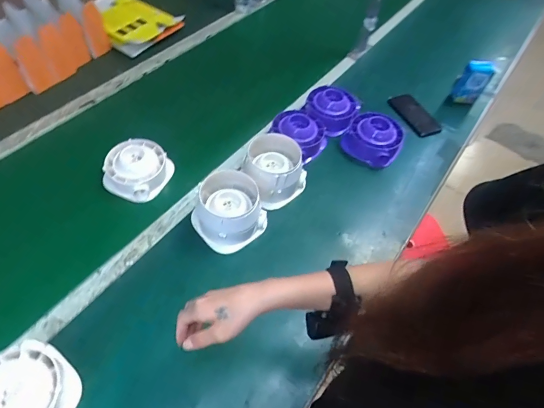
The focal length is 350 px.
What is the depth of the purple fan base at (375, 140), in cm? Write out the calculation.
Edge pixels: (349, 127), (399, 153)
True size ≈ 13.9 cm
Apparent size = √((399 − 349)² + (153 − 127)²) = 56 px
Distance = focal length × true size / apparent size = 350 × 13.9 / 56 = 86.9 cm
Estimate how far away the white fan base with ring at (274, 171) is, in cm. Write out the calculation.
Edge pixels: (272, 133), (272, 210)
True size ≈ 17.0 cm
Apparent size = 210 − 133 = 77 px
Distance = focal length × true size / apparent size = 350 × 17.0 / 77 = 77.3 cm
